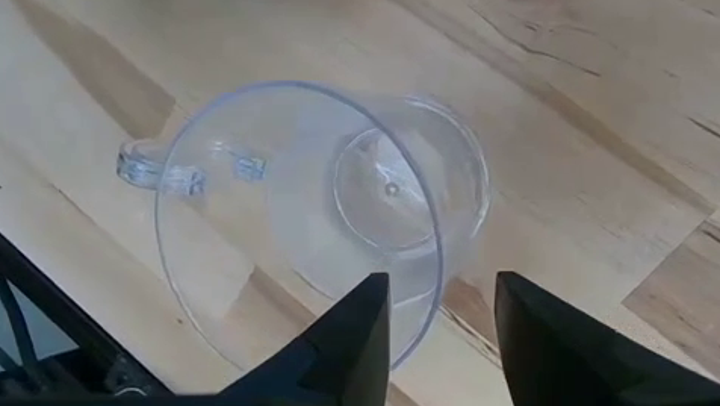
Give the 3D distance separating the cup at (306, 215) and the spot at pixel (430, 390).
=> Close to 8.9 centimetres.
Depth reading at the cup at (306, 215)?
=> Approximately 20.7 centimetres.
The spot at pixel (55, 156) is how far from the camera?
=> Estimated at 25.7 centimetres.
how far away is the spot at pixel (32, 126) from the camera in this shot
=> 25.9 centimetres or so.
